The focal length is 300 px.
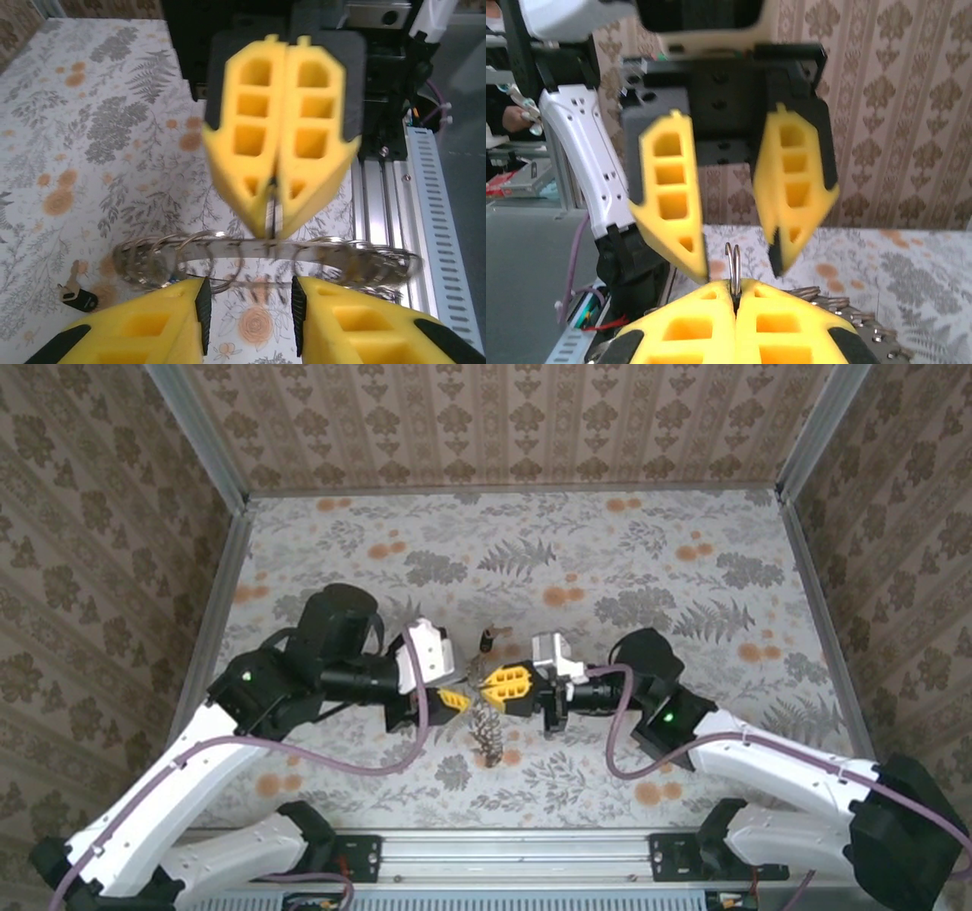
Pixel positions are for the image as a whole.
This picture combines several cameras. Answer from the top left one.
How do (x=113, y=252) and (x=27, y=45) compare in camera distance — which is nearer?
(x=113, y=252)

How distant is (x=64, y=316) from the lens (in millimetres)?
360

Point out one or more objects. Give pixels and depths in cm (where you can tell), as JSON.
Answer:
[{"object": "hoop", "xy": [227, 246]}, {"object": "black-headed key", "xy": [75, 294], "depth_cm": 36.7}]

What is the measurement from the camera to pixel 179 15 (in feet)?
0.381

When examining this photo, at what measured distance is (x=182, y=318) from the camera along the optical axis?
2.64 inches

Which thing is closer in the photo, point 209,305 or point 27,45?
point 209,305

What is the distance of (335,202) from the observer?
0.412m

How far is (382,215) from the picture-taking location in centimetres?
40.0

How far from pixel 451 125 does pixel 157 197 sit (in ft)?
1.551

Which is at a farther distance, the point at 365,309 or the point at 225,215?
the point at 225,215

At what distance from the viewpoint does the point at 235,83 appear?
9.8 cm

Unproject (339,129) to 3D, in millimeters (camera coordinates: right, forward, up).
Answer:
(29, 92, 17)

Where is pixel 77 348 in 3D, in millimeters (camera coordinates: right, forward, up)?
(-33, 57, -33)

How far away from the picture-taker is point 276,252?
0.345 ft

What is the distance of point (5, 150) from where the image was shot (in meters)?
0.505

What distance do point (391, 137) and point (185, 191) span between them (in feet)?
1.065

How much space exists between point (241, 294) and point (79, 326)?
1.030ft

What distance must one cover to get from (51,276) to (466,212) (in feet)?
1.833
